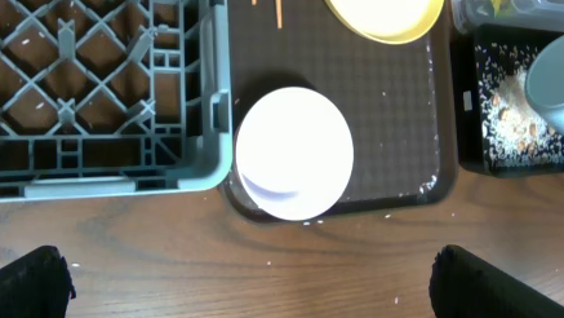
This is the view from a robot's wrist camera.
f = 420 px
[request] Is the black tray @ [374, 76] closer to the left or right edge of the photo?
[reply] right
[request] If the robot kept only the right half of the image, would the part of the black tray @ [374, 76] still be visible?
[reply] yes
